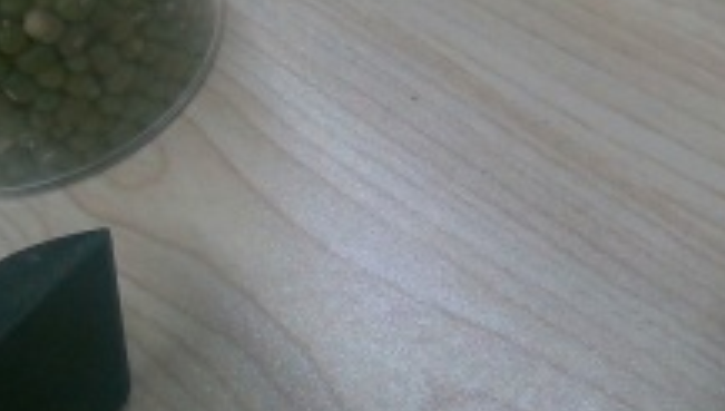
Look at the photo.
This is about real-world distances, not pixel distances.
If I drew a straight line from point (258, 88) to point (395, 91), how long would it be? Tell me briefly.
About 2.1 centimetres.
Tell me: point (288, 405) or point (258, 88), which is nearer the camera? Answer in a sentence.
Point (288, 405) is nearer the lens.
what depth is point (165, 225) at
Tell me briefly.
About 10.3 centimetres.
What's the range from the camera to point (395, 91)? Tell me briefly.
About 11.2 centimetres from the camera.
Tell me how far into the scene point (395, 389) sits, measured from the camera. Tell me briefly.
Close to 9.1 centimetres.
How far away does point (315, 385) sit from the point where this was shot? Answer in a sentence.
I'd say 9.1 centimetres.
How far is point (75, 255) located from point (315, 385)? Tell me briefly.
3.3 centimetres
